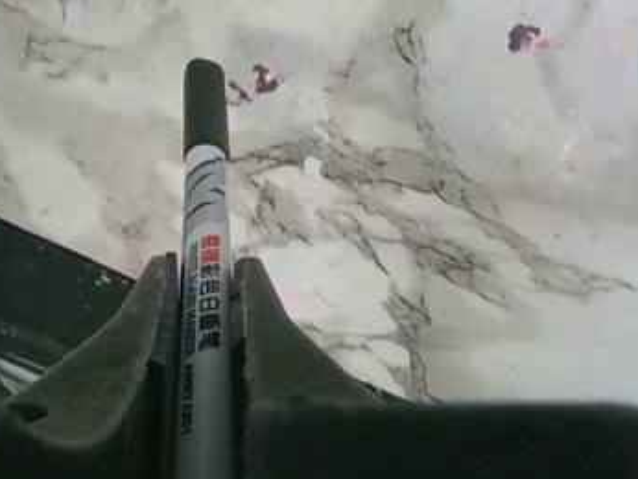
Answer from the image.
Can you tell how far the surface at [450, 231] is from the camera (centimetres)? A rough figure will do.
25 cm
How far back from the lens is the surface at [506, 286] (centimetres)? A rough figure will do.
26 cm
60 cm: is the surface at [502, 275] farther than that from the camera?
No
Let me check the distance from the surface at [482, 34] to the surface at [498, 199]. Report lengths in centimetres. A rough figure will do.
6 cm
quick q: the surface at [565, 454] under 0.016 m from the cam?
No
